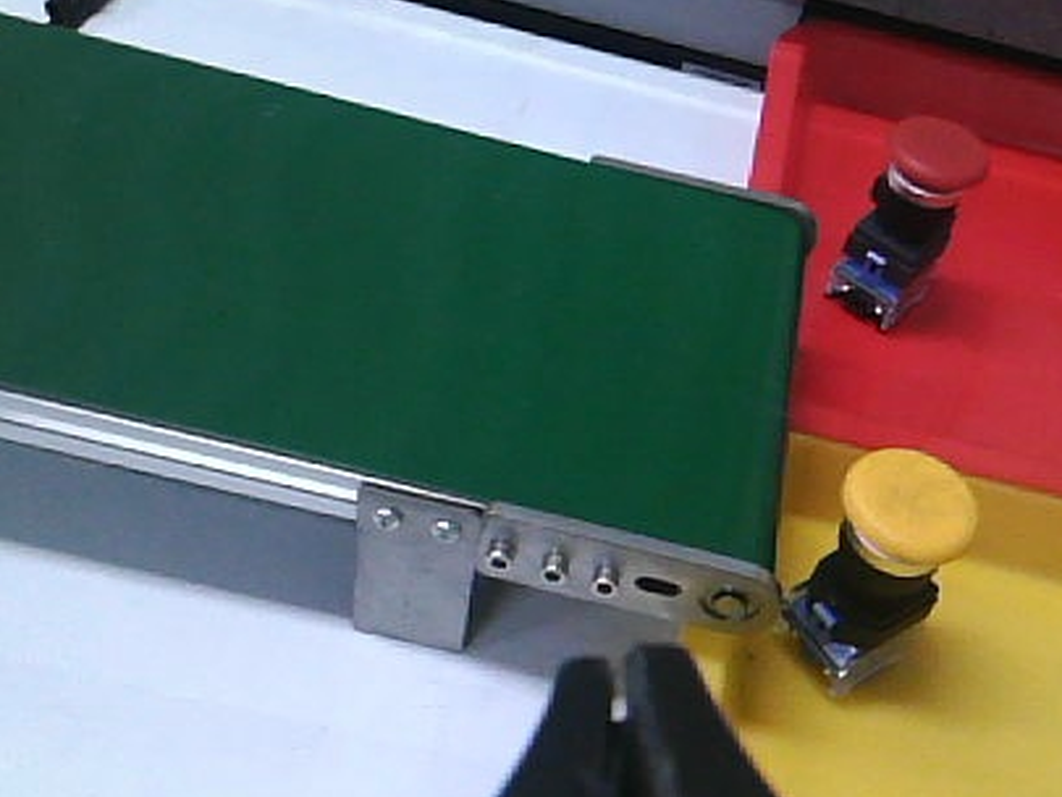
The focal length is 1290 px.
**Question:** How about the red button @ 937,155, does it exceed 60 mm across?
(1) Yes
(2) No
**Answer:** 2

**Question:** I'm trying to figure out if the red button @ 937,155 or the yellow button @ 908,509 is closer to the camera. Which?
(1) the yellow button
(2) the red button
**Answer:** 1

